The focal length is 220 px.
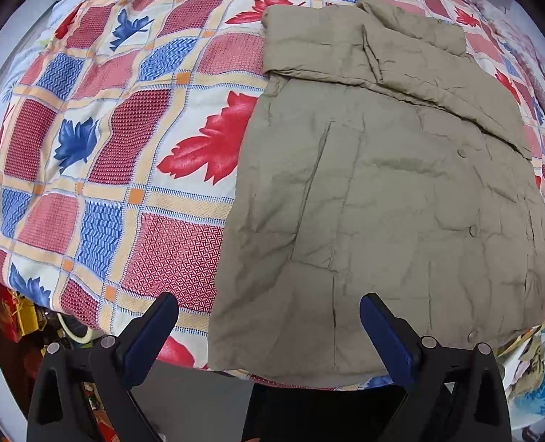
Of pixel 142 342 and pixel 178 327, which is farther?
pixel 178 327

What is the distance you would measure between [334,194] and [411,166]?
0.093m

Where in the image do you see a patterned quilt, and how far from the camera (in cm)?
(120,135), 24.4 cm

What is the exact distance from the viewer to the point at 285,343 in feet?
0.553

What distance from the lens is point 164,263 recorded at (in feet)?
0.704

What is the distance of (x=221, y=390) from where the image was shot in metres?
0.702

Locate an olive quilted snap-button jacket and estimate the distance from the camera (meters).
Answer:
(393, 186), 0.194 meters

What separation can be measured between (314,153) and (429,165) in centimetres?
13.0

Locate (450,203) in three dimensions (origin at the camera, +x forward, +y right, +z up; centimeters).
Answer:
(18.5, 19.2, 2.1)

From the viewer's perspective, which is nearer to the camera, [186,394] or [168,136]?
[168,136]

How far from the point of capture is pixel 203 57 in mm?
239

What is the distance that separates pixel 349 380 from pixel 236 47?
42.7 centimetres

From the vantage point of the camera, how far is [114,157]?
23.8 cm

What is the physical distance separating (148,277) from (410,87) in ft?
1.283

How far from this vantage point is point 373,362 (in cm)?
15.5

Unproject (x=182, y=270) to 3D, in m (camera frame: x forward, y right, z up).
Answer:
(0.213, -0.092, -0.050)

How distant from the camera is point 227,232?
0.192m

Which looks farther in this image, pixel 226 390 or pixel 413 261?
pixel 226 390

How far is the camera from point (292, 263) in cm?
18.6
